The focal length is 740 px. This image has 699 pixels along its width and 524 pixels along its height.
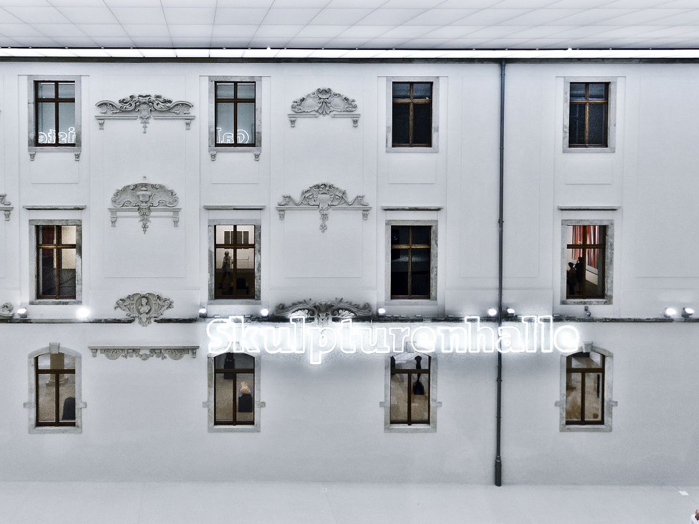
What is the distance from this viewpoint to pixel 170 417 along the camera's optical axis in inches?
625

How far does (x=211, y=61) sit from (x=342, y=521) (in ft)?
32.8

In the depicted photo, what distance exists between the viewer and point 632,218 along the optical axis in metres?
16.8

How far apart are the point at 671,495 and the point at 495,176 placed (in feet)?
25.9

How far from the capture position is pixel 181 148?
1574 cm

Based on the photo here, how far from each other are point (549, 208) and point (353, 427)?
21.1 ft

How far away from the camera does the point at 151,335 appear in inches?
622

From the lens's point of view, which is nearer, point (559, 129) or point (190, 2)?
point (190, 2)

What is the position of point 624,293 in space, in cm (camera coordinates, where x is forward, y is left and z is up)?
(1687, -597, -72)

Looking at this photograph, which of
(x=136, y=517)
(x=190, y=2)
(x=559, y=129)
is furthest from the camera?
(x=559, y=129)

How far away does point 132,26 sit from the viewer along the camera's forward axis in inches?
518

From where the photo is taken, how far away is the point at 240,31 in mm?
13792

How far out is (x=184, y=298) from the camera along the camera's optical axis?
15840 millimetres

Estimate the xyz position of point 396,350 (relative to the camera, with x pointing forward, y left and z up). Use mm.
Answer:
(16236, -998, -1954)

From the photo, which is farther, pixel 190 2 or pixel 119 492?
pixel 119 492

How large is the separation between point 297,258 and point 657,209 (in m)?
7.89

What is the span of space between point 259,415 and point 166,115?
686 cm

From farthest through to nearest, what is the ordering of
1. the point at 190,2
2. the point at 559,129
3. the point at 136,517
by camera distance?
the point at 559,129, the point at 136,517, the point at 190,2

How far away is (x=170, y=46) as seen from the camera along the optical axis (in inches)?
590

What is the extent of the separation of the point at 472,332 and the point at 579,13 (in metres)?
6.80

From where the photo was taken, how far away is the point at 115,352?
15.7 metres

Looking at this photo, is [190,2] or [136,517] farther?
[136,517]

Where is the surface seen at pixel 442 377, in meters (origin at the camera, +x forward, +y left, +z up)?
(16.58, -2.03, -2.58)
